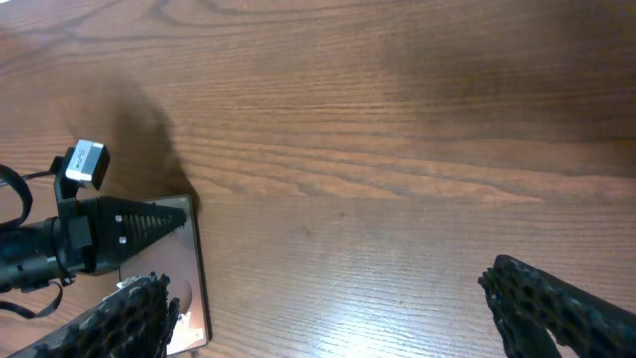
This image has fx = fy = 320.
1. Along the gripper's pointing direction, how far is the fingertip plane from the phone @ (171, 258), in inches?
About 8.5 in along the axis.
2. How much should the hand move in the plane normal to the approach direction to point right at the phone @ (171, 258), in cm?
Shift 16.1 cm to the left and 15.9 cm down.
